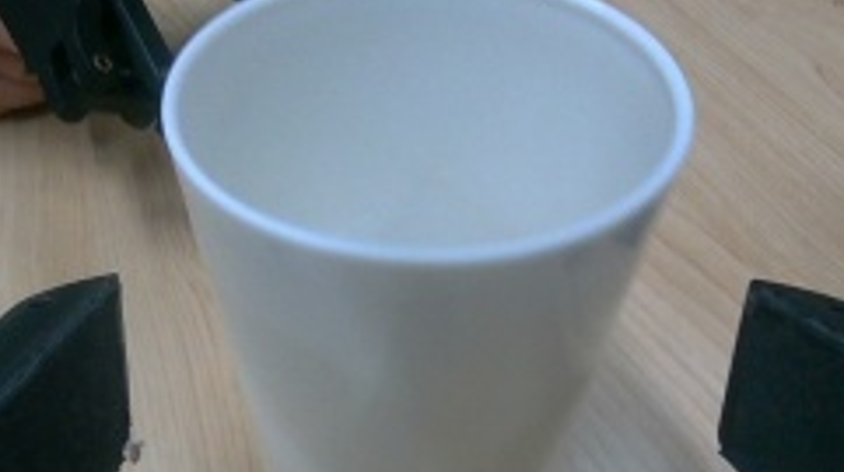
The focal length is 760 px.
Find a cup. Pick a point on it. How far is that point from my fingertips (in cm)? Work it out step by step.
Where the fingertips would meet: at (409, 330), depth ≈ 11.2 cm
Cup: at (429, 117), depth ≈ 14.6 cm
Ahead = object depth − fingertip depth = 14.6 − 11.2 = 3.4 cm
Right of the fingertips ≈ 0.7 cm
Down from the fingertips ≈ -3.9 cm
Total distance = √(ahead² + right² + down²) = √(3.4² + 0.7² + (-3.9)²) = 5.2 cm
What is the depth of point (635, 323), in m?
0.21
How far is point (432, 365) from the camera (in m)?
0.10
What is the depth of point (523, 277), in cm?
8.6
